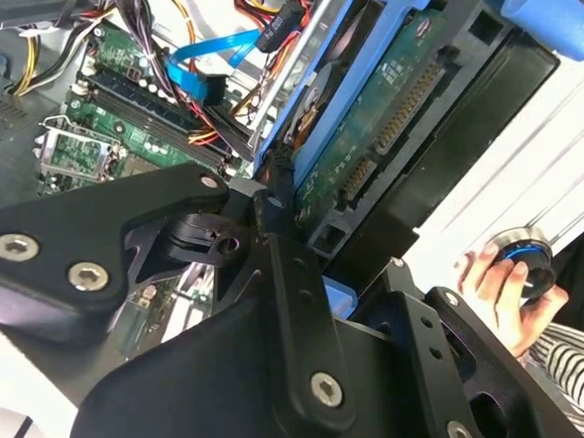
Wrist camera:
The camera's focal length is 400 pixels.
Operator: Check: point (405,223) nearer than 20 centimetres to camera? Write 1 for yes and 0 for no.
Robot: 1
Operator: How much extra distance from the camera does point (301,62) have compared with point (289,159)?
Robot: About 6.6 centimetres.
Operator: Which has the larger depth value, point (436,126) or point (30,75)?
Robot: Point (30,75).
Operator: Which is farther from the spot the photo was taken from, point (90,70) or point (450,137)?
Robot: Point (90,70).
